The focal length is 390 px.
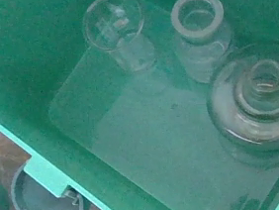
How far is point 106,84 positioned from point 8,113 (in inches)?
3.85

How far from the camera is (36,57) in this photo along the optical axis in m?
0.307

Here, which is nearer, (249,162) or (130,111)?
(249,162)

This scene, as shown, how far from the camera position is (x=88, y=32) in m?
0.304

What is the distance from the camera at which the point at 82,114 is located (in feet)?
1.133

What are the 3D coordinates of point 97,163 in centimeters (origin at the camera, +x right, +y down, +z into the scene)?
(-3.5, 4.9, 32.4)

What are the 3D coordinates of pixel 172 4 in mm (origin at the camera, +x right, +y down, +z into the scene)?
(29, -87, 335)

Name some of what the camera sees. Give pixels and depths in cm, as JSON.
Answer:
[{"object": "open teal case", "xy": [0, 5], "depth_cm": 25.7}]

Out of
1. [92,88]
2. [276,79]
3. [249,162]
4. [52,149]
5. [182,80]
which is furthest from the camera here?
[92,88]

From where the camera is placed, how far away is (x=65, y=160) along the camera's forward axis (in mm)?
245

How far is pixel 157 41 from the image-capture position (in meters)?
0.345

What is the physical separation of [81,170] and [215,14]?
0.132 metres

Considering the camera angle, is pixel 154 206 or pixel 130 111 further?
pixel 130 111

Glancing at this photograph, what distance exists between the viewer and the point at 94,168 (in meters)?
0.295

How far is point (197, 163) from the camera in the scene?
0.307 meters

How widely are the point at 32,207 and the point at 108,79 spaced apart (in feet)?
0.494

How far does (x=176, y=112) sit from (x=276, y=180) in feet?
0.315

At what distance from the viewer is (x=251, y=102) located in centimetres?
24.4
